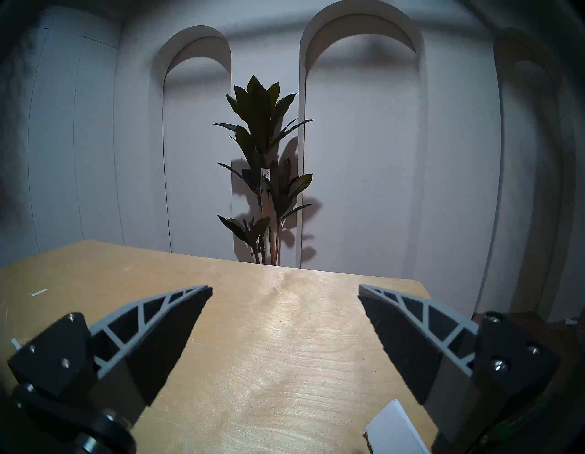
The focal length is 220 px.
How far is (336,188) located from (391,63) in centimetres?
95.1

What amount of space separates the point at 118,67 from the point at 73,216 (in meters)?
1.382

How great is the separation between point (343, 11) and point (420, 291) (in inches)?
72.21

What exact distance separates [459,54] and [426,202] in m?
0.968

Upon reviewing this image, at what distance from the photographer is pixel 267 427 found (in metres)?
0.195

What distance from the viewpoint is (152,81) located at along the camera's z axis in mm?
1664

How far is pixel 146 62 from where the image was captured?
1.587 meters

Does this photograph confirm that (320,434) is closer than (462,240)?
Yes

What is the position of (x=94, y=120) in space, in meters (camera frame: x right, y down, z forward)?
(-1.628, -0.882, 1.576)

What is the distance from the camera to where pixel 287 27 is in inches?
51.12

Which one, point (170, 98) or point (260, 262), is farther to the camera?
point (170, 98)

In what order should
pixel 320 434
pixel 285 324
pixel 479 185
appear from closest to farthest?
pixel 320 434
pixel 285 324
pixel 479 185

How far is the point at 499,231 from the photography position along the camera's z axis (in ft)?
4.510

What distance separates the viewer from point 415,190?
1450 mm

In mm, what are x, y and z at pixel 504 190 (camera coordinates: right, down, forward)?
(1543, -251, 1319)

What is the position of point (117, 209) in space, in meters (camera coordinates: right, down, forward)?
(-1.596, -0.147, 1.920)

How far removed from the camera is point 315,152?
5.307ft

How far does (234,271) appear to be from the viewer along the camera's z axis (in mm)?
568

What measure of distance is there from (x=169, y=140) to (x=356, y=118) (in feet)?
5.220

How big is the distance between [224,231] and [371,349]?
1763mm

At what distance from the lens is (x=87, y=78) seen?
1401 millimetres

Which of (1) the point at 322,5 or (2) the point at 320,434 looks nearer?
(2) the point at 320,434

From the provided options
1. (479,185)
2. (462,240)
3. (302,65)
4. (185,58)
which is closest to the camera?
(479,185)
